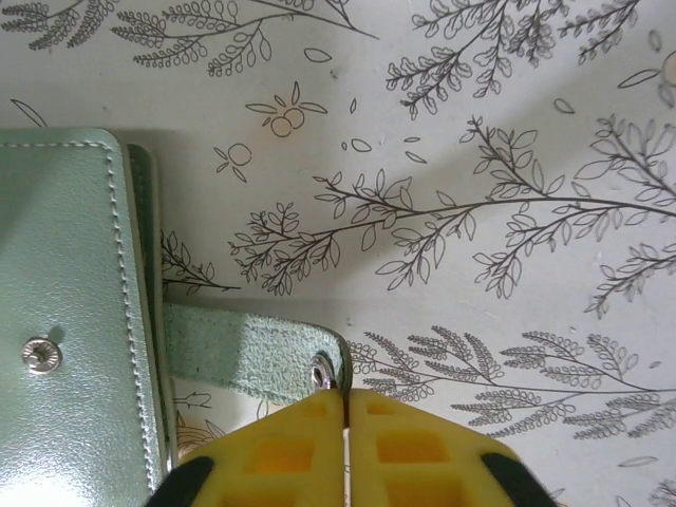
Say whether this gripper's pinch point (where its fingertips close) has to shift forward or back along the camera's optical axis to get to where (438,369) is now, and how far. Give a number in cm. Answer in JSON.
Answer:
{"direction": "forward", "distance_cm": 2.6}

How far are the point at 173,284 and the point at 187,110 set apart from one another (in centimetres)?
4.7

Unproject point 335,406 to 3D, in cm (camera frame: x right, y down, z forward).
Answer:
(-0.1, 3.0, 8.1)

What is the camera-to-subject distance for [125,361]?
10.3cm

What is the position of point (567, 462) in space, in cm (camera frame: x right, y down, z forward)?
(7.0, 6.5, 12.6)

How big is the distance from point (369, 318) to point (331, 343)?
0.02m

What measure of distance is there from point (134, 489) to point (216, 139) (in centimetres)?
9.8

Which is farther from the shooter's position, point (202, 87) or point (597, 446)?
point (597, 446)

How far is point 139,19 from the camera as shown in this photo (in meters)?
0.10

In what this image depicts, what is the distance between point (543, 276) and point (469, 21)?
6.7 centimetres

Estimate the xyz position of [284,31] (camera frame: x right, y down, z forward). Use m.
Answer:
(-0.013, -0.053, 0.097)

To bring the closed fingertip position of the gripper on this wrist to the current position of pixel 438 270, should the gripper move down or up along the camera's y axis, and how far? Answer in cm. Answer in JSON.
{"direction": "up", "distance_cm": 3.1}

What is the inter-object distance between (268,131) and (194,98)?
0.02 m

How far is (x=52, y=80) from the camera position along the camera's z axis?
0.334 ft

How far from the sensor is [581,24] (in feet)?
0.31

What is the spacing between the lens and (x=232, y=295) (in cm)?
11.5

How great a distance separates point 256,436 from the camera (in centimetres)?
7.0

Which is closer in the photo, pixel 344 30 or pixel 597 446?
pixel 344 30

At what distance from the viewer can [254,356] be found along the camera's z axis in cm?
11.0

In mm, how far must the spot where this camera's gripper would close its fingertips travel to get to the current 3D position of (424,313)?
36

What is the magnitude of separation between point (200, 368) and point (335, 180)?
65 millimetres

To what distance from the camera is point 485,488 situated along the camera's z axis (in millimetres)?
55

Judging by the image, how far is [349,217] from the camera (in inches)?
4.27

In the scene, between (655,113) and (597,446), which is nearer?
(655,113)

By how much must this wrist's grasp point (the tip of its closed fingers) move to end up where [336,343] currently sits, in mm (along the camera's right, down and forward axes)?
(-2, -15, 2)
